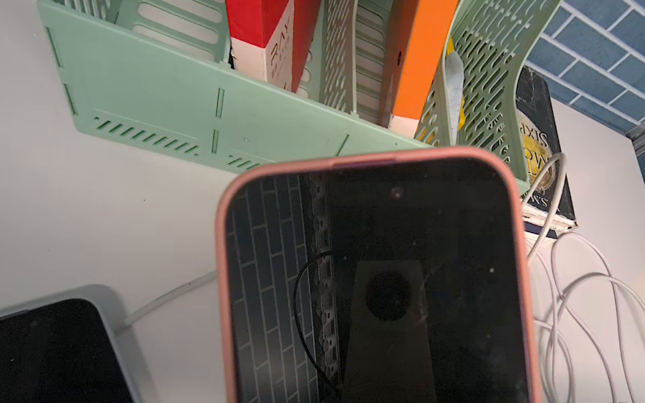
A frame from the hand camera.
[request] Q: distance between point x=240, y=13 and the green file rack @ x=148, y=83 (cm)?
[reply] 6.6 centimeters
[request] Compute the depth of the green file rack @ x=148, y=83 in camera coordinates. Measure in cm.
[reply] 25.0 centimeters
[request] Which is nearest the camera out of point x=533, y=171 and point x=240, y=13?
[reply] point x=240, y=13
